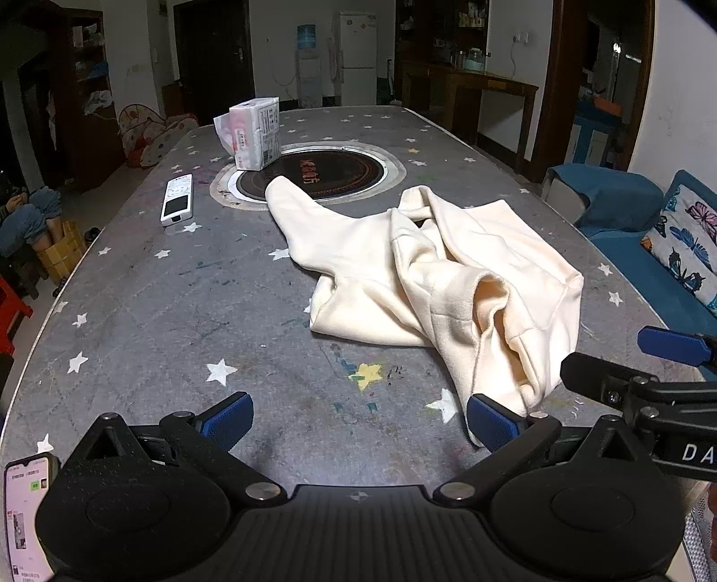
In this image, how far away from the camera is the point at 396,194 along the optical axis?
0.427 metres

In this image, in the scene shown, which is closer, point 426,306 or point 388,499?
point 388,499

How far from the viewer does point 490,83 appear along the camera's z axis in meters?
1.727

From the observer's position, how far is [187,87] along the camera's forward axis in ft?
10.558

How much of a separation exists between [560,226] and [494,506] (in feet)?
1.465

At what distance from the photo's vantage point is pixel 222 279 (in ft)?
0.975

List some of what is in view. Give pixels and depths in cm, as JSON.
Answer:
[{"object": "table", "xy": [148, 314], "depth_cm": 26.6}, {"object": "tissue pack", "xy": [256, 132], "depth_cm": 46.3}, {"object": "round black plate", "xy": [314, 173], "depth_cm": 49.4}, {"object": "cream sweatshirt", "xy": [430, 278], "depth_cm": 21.6}, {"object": "white remote control", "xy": [177, 199], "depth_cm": 40.8}]

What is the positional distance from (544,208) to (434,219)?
228 mm

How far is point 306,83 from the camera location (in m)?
3.717

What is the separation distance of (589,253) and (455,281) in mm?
273

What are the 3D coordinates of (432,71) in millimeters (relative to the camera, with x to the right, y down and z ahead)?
(496, -1687, 1818)

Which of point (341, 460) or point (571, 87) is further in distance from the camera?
point (571, 87)

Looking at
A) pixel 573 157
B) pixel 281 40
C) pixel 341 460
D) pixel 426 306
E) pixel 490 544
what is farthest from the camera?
pixel 281 40

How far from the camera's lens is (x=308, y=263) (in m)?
0.293

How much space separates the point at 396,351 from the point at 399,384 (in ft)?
0.095

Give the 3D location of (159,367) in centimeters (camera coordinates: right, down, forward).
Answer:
(-15.7, 4.0, 22.4)

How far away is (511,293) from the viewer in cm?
20.7

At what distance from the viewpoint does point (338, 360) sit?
0.767ft
